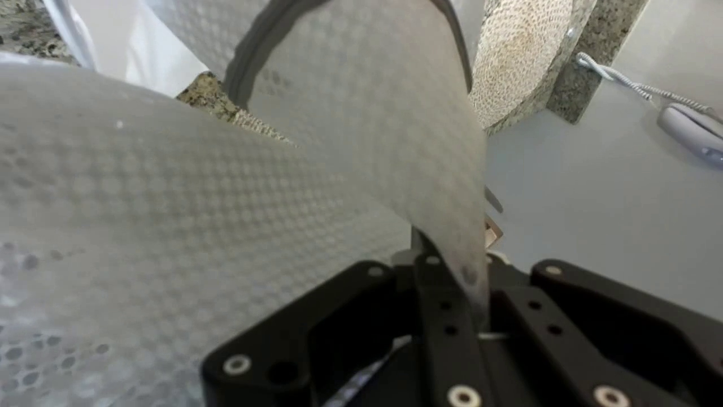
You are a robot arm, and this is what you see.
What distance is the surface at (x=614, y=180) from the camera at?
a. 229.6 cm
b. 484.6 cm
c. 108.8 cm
c

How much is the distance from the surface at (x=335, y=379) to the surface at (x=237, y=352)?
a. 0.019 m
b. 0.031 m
b

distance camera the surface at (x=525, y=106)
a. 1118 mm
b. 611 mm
a

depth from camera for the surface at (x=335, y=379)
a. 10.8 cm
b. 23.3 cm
a

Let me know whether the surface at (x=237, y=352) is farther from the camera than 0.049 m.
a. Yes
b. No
a

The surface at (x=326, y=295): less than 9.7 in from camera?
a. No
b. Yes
b

